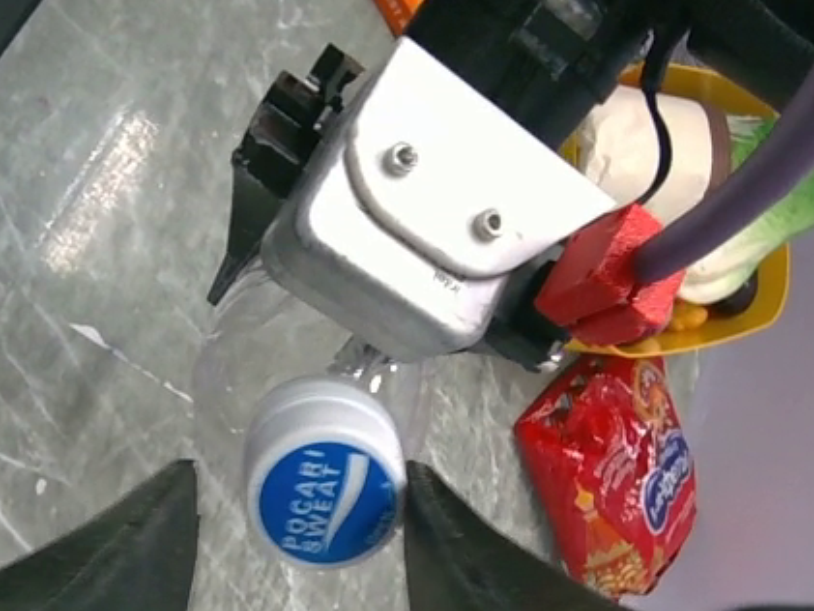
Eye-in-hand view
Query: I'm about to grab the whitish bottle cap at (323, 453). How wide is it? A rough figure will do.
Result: 3 centimetres
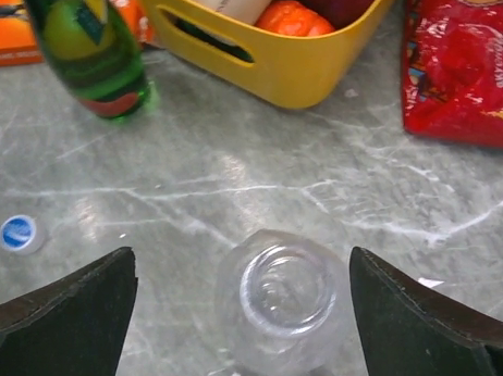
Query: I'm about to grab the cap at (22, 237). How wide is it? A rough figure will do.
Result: 3 centimetres
